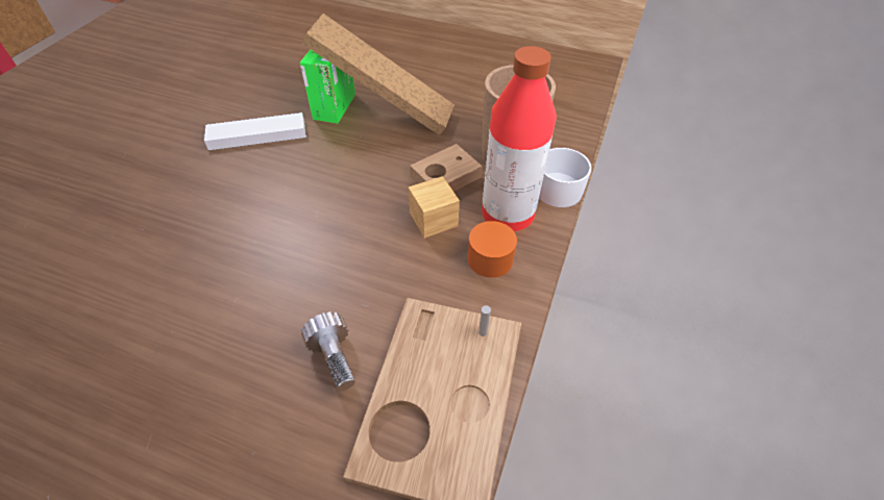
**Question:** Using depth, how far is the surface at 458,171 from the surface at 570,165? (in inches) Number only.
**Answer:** 5.2

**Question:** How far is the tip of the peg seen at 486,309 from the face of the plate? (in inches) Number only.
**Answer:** 1.5

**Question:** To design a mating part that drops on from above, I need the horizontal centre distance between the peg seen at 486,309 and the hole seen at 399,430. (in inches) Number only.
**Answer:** 4.5

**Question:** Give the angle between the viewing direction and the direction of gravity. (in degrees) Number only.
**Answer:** 39

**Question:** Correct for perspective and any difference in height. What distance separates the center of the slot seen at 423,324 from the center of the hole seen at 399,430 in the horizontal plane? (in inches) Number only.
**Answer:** 3.9

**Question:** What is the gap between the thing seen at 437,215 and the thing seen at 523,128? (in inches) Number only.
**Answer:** 1.2

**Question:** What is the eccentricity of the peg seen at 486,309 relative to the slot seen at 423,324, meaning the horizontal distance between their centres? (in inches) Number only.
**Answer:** 2.1

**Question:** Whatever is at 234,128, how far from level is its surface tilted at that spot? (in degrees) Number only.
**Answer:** 0

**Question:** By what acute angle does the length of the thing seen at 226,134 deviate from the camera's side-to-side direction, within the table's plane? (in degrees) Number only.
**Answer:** 13

